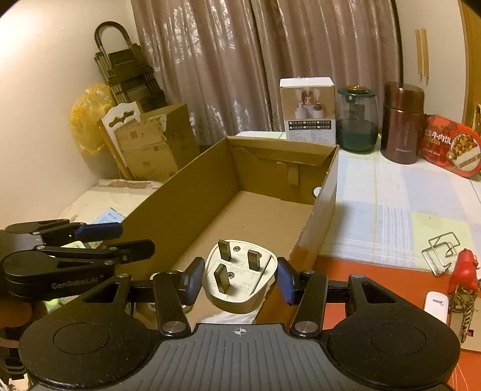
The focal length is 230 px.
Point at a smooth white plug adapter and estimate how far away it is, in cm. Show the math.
Position in the image: (236, 277)
Edges: (206, 262), (266, 289)
Size in the image = √((266 − 206)² + (289 − 262)²) = 66 px
True size ≈ 3.8 cm
Distance = focal length × true size ÷ size in the image = 230 × 3.8 ÷ 66 = 13.2 cm
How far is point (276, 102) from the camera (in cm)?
134.4
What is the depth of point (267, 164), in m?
0.403
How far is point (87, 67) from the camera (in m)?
1.123
